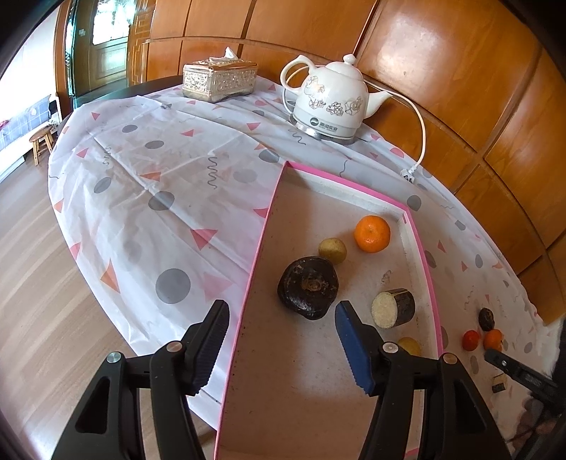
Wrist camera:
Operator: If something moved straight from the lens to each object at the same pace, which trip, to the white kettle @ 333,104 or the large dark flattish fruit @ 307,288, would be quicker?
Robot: The large dark flattish fruit
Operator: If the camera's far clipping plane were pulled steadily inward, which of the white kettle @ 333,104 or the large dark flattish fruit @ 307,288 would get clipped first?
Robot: The white kettle
